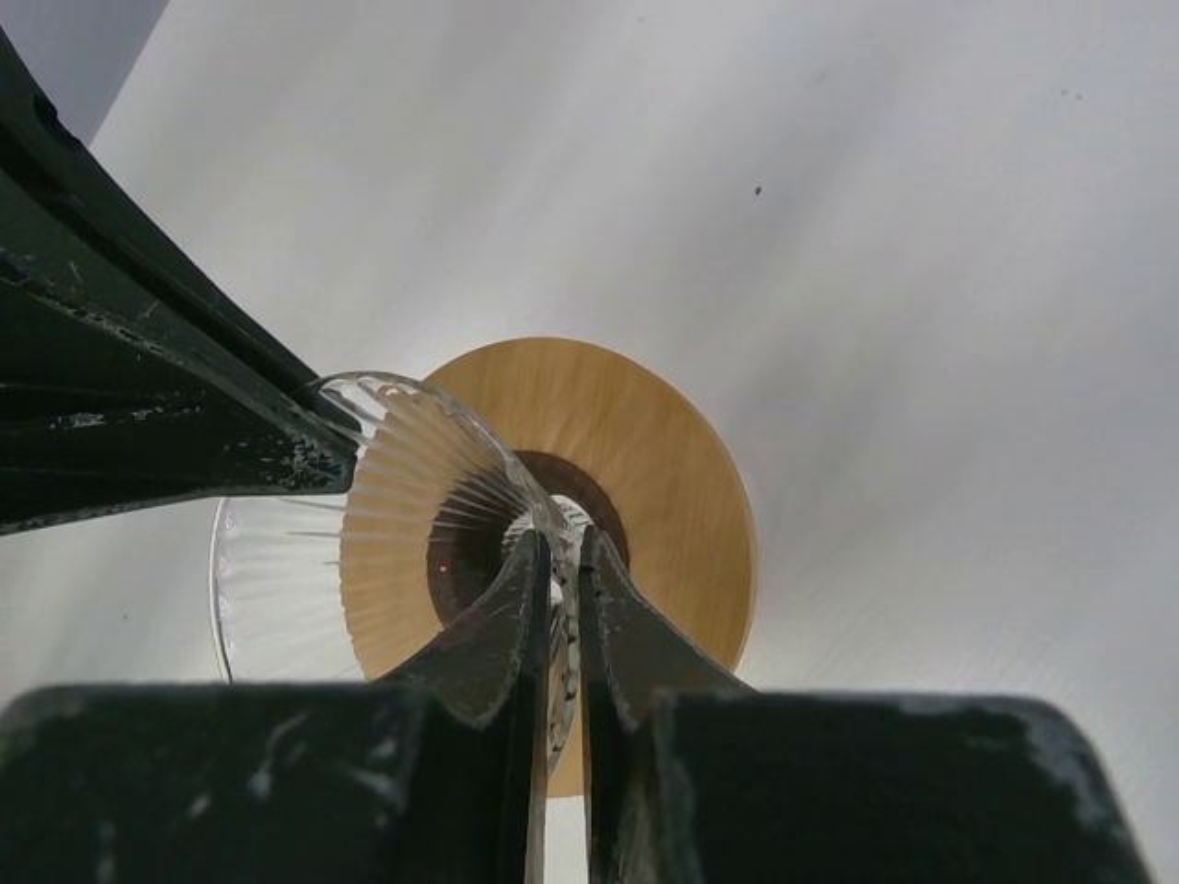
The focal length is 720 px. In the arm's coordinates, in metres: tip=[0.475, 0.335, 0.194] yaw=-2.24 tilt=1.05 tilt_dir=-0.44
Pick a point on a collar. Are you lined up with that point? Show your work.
Collar: at (682, 479)
Spot straight below the gripper: (720, 547)
Error right in the image ≈ 0.017 m (as if seen from straight overhead; perspective puts the point's pixel left of the landing spot)
Error up in the image ≈ 0.016 m
Image right, in the arm's axes = (cos(yaw), sin(yaw)) = (cos(-2.24), sin(-2.24)) = (-0.620, -0.784)
Image up, in the arm's axes = (-sin(yaw), cos(yaw)) = (0.784, -0.620)
Move = error right × image right + error up × image up = 0.017 × (-0.620, -0.784) + 0.016 × (0.784, -0.620) = (0.002, -0.023) m
New position = tip + move = (0.475, 0.335) + (0.002, -0.023) = (0.477, 0.312) m
Distance to move = √(0.002² + (-0.023)²) = 0.023 m
Lined up (within 0.02 m)? 0.023 ≥ 0.02, so no
